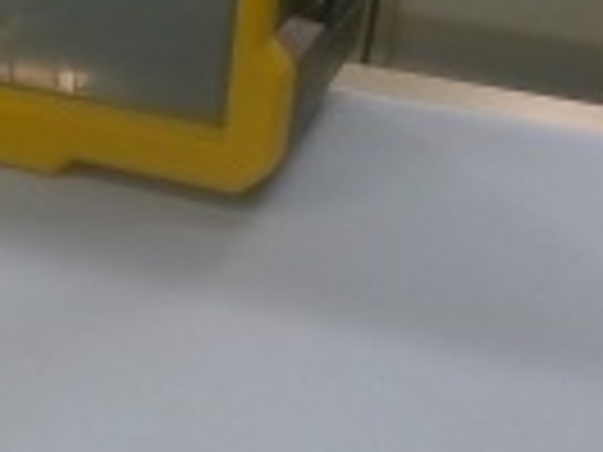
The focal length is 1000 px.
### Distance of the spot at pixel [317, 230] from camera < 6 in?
Nope.

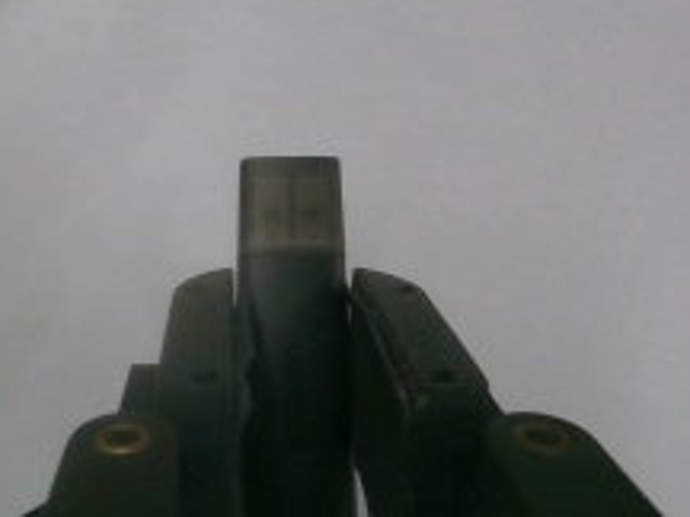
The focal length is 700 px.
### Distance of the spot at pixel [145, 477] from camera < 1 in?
Nope.

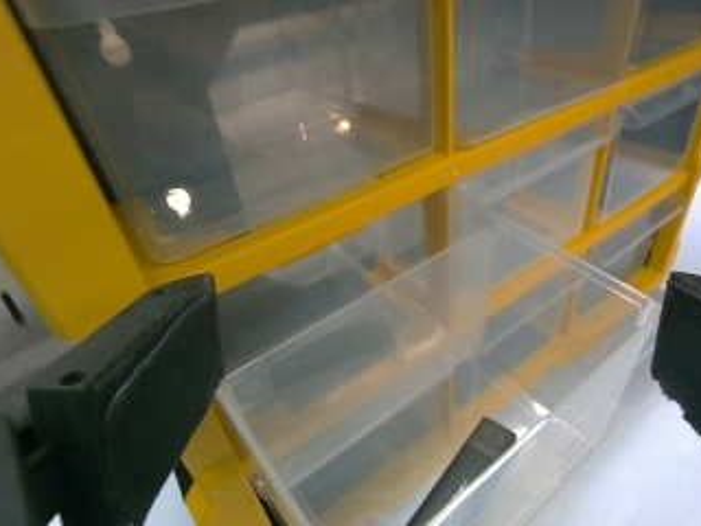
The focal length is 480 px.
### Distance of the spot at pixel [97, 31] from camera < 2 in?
Nope.

